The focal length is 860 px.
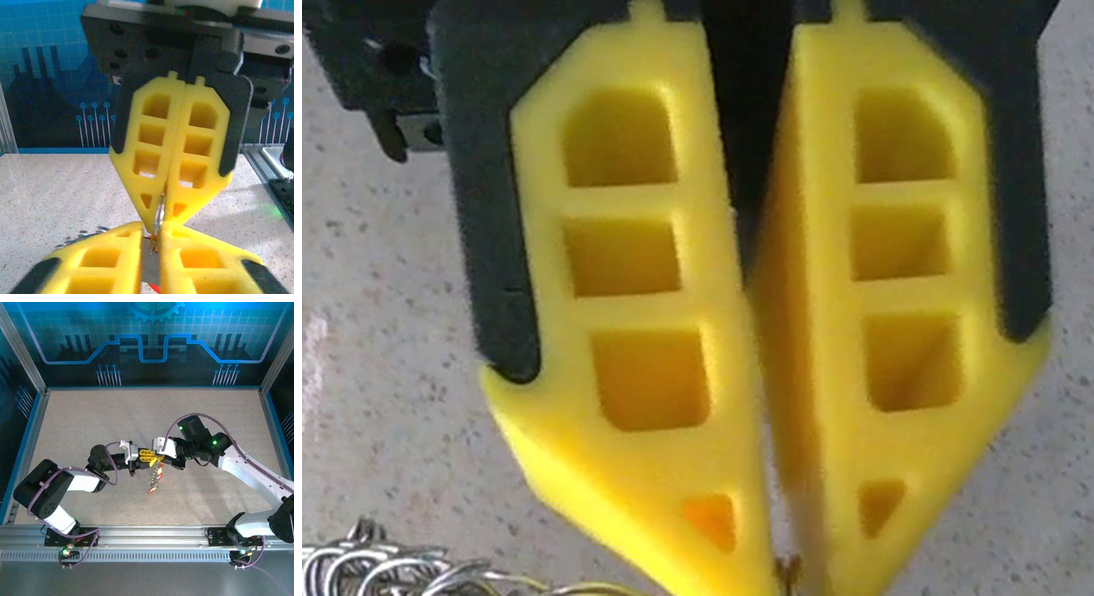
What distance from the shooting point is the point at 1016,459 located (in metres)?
0.31

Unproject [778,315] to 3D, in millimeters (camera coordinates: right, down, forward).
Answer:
(10, 2, 105)

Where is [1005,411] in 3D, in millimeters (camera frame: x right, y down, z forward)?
(32, 12, 86)

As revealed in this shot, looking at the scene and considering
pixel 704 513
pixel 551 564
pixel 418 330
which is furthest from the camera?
pixel 418 330

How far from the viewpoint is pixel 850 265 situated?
0.09 meters

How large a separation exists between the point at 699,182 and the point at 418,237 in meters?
0.26

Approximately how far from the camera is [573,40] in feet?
0.29

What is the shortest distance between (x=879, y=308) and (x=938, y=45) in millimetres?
29

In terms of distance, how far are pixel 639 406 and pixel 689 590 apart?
0.063 feet

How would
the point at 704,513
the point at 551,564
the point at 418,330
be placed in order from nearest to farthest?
the point at 704,513, the point at 551,564, the point at 418,330

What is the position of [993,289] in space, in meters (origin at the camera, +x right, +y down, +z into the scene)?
(0.031, -0.001, 0.087)

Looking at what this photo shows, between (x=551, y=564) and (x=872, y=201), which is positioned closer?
(x=872, y=201)

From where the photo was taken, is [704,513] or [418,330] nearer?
[704,513]

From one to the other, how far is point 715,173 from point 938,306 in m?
0.03

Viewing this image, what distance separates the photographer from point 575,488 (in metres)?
0.08

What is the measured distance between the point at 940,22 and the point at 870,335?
34mm

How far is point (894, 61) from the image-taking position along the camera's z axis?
9.0 centimetres

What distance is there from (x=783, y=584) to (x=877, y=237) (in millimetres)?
37

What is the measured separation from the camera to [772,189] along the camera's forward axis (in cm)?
10.5

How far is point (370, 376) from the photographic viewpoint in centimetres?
29.9

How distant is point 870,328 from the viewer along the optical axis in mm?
86

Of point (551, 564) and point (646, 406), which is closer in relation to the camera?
point (646, 406)

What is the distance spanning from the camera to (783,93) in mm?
98
